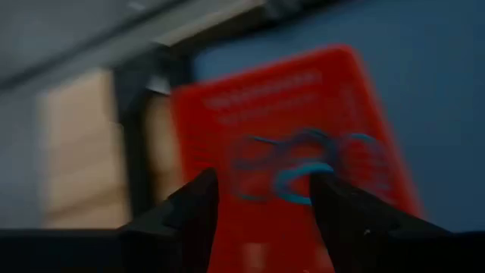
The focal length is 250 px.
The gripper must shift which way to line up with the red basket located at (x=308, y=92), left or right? Right
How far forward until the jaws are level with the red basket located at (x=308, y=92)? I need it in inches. Approx. 3.2 inches
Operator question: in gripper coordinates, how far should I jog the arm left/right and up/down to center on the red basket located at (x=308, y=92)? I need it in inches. Right 1.4 inches, up 1.1 inches
